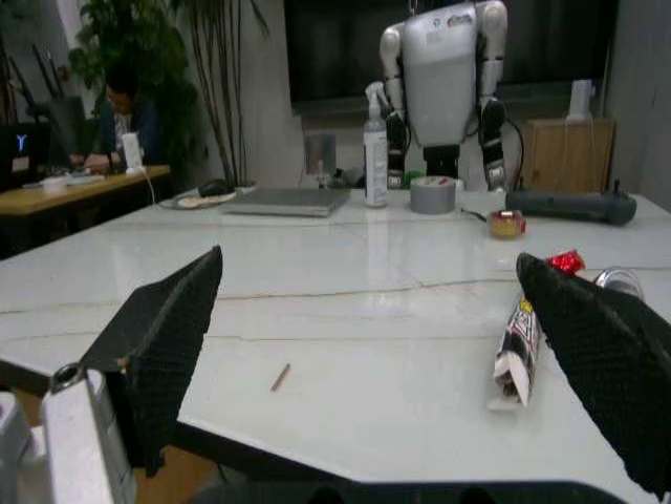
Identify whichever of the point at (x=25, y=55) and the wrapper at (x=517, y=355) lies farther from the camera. The point at (x=25, y=55), I'd say.
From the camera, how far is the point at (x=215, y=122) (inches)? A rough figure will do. Depth: 104 in.
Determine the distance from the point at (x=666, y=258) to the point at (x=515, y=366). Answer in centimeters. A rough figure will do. Somewhere around 40 cm.
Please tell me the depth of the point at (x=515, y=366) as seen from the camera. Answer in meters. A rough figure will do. Looks like 0.28 m.
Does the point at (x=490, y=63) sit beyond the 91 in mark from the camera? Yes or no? No
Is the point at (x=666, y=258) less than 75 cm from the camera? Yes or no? Yes
